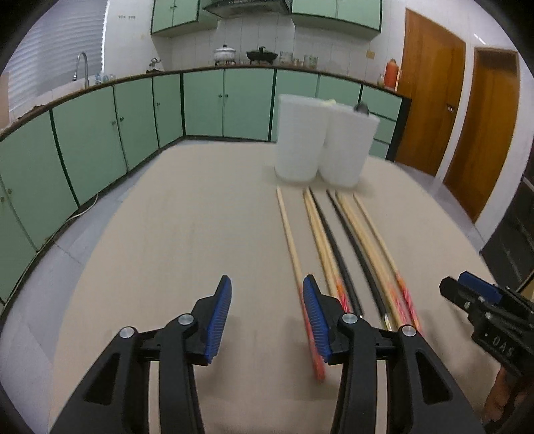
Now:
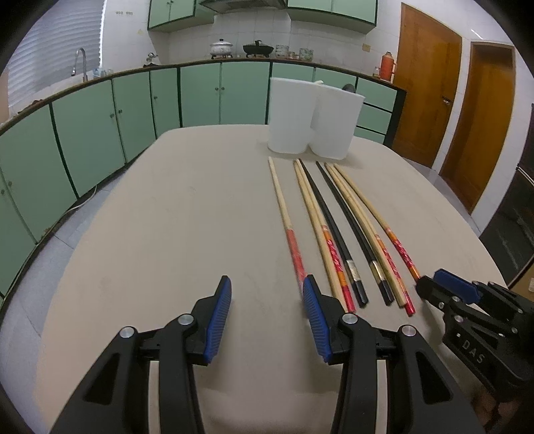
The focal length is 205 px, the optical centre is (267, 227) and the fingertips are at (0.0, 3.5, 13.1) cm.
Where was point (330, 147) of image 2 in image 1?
[341, 174]
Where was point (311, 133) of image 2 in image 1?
[321, 157]
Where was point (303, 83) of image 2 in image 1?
[315, 104]
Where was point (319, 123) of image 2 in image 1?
[330, 148]
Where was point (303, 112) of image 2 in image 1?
[314, 137]
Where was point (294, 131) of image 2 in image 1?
[304, 157]
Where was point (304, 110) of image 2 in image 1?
[316, 135]
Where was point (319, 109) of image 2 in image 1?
[330, 133]
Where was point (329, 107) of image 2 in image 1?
[341, 132]
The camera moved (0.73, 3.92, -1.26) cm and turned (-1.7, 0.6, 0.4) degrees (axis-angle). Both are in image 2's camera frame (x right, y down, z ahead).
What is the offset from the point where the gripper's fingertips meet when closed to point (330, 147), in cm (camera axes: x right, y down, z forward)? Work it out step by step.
Match in image 1: (341, 174)
Lens distortion: too large to triangulate
Estimated depth: about 30.8 cm
Right of the camera: about 10.4 cm
Down from the camera: about -13.2 cm
Offset = (right, down, depth) - fingertips = (10.4, -13.2, 30.8) - (0.0, 3.5, 13.1) = (10.4, -16.7, 17.7) cm
Between the fingers? no
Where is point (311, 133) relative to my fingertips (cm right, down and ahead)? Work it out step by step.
Match in image 1: (321, 157)
Lens distortion: too large to triangulate
Estimated depth: about 30.1 cm
Right of the camera: about 7.2 cm
Down from the camera: about -15.2 cm
Offset = (right, down, depth) - fingertips = (7.2, -15.2, 30.1) - (0.0, 3.5, 13.1) = (7.2, -18.7, 17.0) cm
Between the fingers? no
